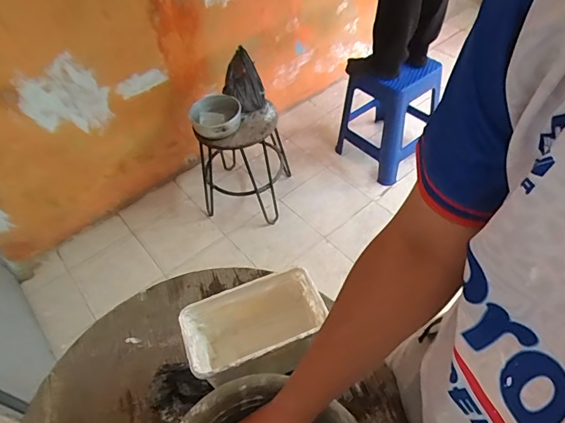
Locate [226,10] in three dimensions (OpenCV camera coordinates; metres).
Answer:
(-0.236, -0.852, 1.756)

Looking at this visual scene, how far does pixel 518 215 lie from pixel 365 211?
162.4cm

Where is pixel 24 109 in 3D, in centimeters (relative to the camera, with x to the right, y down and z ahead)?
(-90.9, -36.1, 146.1)

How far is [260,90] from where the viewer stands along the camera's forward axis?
159.6 centimetres

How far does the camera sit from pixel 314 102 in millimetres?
2403

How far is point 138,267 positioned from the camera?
5.796ft

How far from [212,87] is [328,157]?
26.08 inches

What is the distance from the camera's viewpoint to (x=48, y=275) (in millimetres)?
1734

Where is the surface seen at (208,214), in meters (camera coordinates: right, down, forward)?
(-0.343, 0.015, 1.907)

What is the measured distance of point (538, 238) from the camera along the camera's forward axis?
22.3 centimetres

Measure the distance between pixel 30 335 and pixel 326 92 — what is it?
1858mm

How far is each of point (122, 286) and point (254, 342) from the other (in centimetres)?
117.1

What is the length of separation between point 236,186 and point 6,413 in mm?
1401

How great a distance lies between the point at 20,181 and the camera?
161.3 cm

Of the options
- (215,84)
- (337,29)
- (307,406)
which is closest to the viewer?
(307,406)

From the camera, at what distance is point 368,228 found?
1.766 m

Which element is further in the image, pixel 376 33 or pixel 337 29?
pixel 337 29

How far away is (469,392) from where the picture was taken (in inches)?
11.98

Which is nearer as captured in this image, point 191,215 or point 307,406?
point 307,406

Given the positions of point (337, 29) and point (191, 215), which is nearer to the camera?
point (191, 215)

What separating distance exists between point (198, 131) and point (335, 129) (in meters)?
0.927

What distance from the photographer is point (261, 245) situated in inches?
70.73

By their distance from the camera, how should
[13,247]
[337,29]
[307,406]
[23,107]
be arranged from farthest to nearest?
1. [337,29]
2. [13,247]
3. [23,107]
4. [307,406]
